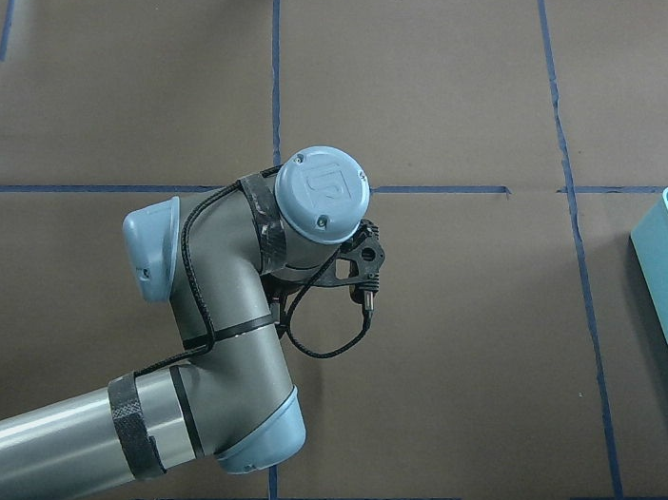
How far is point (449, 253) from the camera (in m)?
0.864
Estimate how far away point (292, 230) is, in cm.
52.7
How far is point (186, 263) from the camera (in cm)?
50.5
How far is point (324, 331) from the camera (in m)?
0.828
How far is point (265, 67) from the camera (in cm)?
97.3
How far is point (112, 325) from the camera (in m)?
0.828
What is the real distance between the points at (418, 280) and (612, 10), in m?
0.546
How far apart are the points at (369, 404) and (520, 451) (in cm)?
18.3
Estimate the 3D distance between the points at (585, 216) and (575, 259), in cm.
7.0
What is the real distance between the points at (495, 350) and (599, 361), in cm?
12.8
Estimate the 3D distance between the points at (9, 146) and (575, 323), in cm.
78.9
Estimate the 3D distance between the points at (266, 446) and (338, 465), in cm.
29.5
